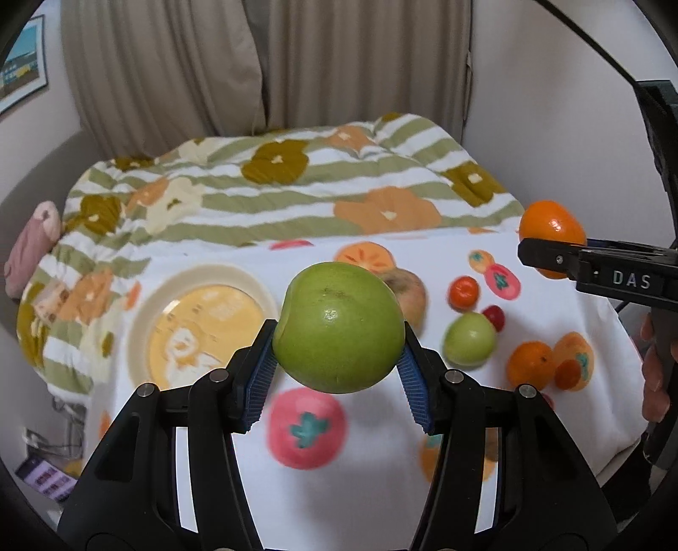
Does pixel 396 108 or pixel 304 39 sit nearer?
pixel 304 39

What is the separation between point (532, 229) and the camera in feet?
0.476

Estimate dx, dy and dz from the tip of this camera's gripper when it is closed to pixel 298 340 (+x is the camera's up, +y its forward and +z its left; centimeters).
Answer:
(0.9, -4.8, 1.2)

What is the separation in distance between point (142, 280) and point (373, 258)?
1.180 feet

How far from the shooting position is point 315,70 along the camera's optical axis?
969mm

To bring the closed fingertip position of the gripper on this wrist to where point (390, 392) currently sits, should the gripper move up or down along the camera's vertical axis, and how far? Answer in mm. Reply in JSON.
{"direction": "down", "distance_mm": 93}

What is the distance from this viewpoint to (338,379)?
8.2 centimetres

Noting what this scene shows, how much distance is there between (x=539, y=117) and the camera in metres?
0.642

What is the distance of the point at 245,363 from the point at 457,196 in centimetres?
77.6

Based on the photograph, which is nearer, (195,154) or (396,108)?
(195,154)

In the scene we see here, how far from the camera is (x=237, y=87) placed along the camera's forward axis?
86.1cm

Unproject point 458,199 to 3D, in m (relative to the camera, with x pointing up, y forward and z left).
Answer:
(0.180, 0.706, -0.362)

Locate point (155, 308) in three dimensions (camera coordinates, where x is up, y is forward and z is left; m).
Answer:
(-0.062, 0.275, 0.234)

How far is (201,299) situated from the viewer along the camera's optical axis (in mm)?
297

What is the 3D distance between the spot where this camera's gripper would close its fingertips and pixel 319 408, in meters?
0.138

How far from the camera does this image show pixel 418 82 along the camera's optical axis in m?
1.058

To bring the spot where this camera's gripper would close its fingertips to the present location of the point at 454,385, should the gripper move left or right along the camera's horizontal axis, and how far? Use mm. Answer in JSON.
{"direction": "right", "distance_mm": 37}

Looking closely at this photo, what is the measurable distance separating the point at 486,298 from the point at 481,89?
1197 mm

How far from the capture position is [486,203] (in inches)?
27.01

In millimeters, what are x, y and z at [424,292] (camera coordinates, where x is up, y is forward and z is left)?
(-31, 240, -84)

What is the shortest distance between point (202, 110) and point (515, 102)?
1421 millimetres

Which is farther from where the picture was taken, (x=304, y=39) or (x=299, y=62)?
(x=299, y=62)

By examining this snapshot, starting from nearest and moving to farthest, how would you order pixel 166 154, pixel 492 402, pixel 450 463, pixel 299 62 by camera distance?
1. pixel 450 463
2. pixel 492 402
3. pixel 299 62
4. pixel 166 154

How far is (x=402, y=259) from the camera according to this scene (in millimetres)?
342

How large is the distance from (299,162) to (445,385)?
0.848m

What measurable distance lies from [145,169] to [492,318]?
1426 millimetres

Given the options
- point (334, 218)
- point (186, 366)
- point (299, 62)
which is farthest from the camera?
point (299, 62)
